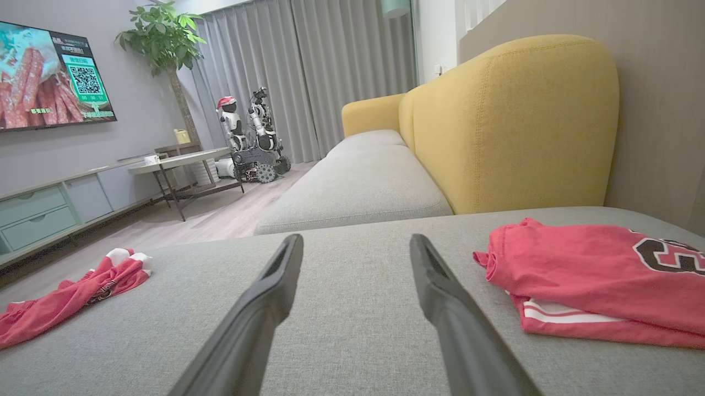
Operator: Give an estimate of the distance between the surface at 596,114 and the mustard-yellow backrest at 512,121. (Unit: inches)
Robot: 6.4 in.
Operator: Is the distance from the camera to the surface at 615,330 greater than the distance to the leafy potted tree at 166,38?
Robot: Nope.
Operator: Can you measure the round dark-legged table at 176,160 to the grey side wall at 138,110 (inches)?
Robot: 52.0 in.
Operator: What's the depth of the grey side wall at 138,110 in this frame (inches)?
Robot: 107.4 in.
